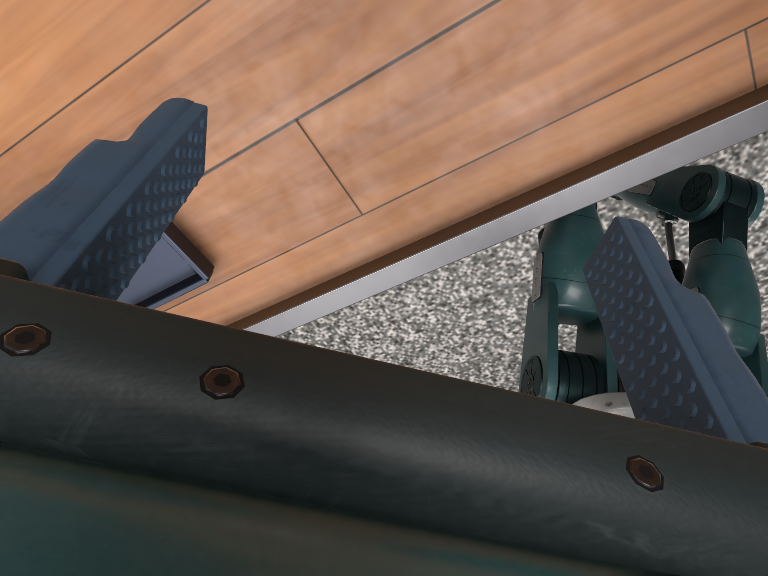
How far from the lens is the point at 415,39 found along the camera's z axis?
0.469 m

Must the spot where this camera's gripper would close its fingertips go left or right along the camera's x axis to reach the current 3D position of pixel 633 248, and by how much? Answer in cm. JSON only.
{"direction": "right", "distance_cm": 5.5}

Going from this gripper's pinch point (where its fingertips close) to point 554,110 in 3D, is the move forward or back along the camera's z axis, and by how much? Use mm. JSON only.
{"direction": "forward", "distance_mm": 349}

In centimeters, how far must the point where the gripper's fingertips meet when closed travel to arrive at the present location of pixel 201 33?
41.5

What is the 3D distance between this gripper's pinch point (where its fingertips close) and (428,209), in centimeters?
42.9

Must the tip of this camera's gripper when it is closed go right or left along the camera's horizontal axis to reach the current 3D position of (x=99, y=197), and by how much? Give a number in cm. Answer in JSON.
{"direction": "left", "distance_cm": 5.8}

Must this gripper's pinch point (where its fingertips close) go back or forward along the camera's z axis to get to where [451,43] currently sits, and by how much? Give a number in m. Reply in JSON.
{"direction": "forward", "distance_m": 0.319}

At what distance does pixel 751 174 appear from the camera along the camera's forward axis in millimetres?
1435

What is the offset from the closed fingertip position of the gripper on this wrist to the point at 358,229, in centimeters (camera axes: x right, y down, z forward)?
(-3.5, -3.8, 44.4)

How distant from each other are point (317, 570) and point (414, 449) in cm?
1.7

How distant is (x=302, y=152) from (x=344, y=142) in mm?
44

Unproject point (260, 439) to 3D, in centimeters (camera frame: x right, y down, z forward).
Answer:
(-1.3, 1.5, 5.6)

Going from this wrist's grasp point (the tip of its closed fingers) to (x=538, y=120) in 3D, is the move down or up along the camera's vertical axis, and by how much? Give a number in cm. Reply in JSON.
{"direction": "up", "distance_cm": 12.9}

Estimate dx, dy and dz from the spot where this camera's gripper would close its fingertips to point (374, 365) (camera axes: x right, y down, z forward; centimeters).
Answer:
(-0.8, 3.5, -8.3)

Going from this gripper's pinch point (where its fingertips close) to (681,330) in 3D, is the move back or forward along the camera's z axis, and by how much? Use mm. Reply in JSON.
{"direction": "back", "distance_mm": 36}

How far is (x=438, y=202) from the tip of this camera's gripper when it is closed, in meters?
0.425

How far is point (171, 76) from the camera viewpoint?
1.648 ft

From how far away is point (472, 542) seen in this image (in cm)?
5.4

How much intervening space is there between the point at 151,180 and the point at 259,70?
0.425 m

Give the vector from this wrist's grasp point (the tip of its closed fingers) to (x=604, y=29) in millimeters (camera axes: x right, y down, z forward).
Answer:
(176, -188, 304)
